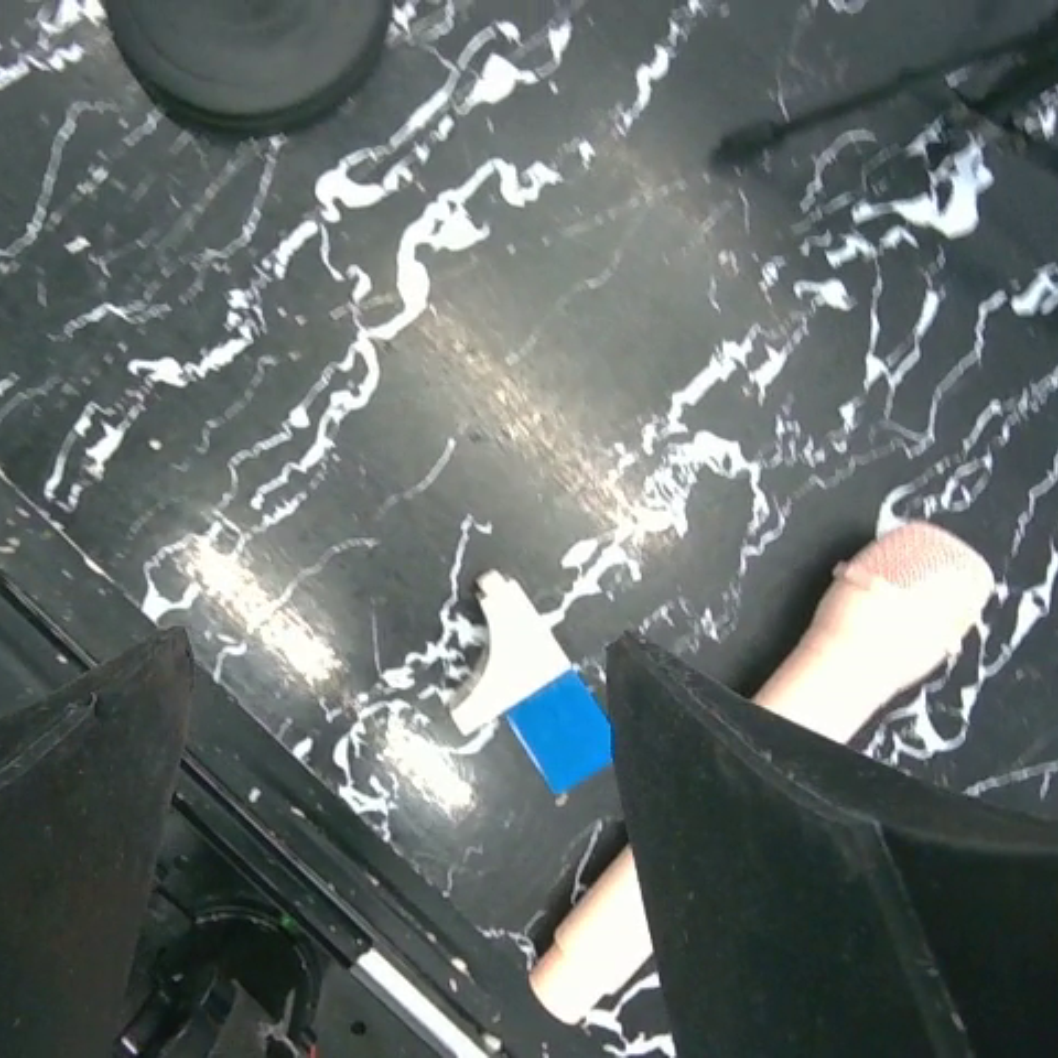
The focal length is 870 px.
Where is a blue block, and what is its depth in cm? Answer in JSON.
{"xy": [563, 726], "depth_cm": 32.2}
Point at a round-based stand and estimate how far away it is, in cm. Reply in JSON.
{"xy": [243, 67], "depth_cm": 34.4}
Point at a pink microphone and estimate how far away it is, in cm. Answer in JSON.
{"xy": [900, 605], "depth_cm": 30.8}
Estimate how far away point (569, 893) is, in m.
0.358
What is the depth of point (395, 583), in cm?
35.3
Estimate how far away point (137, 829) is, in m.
0.119
